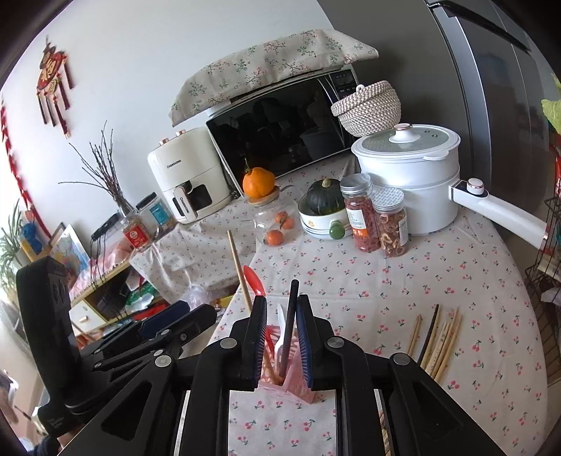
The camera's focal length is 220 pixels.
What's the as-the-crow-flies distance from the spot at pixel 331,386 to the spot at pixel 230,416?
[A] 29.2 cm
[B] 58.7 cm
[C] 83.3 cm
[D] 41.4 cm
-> A
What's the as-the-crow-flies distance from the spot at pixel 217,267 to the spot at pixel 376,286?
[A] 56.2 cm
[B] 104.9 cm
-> A
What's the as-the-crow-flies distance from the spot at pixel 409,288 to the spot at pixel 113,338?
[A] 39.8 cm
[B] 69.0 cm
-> A
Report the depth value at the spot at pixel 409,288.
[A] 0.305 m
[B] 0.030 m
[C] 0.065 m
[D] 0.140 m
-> A
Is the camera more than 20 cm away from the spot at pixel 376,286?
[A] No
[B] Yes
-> B
